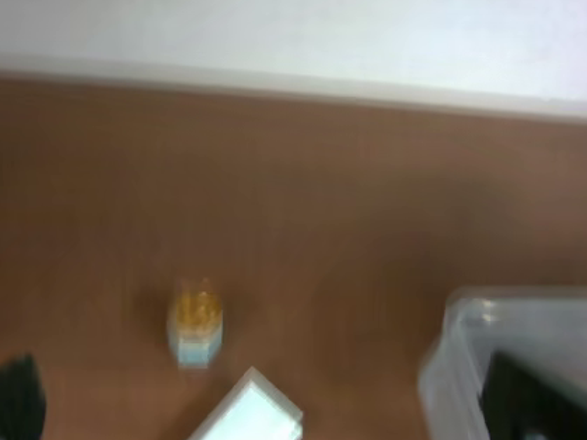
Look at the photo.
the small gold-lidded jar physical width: 4.0 cm.
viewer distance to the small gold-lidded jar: 34.7 cm.
